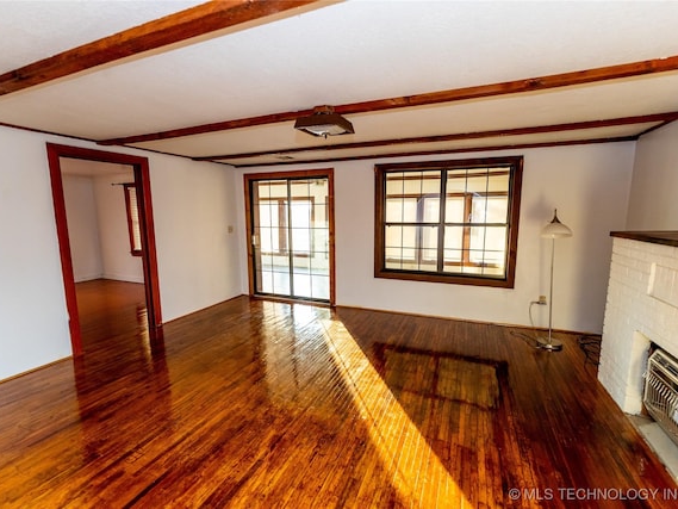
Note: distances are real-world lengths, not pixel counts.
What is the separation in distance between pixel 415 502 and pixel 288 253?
4.49 meters

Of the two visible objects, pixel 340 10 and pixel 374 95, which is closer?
pixel 340 10

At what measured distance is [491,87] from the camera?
7.23 ft

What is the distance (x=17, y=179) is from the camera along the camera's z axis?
321 centimetres

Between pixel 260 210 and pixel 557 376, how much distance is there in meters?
5.02

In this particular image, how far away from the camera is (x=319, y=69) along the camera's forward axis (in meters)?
1.97

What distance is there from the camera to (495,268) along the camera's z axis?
15.1 feet

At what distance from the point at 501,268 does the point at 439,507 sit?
351cm

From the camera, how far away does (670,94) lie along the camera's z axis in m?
2.37

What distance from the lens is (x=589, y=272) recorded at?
157 inches

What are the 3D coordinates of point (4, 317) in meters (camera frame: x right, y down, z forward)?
(-3.20, 0.60, 3.17)

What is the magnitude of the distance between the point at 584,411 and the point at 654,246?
1.37 m

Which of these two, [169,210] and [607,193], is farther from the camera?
[169,210]

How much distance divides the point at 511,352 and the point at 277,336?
2808 millimetres

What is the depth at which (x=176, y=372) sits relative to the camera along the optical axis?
328cm

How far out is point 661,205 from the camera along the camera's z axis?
3.09 meters

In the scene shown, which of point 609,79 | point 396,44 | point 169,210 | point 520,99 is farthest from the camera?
point 169,210

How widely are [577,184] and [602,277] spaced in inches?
47.0

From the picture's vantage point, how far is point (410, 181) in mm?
4931

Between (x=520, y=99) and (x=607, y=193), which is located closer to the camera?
(x=520, y=99)

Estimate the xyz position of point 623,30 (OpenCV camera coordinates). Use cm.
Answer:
(138, -108, 154)

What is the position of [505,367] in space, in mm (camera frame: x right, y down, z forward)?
(1713, 1160, 3284)

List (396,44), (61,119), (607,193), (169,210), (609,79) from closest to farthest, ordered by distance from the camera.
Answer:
(396,44), (609,79), (61,119), (607,193), (169,210)
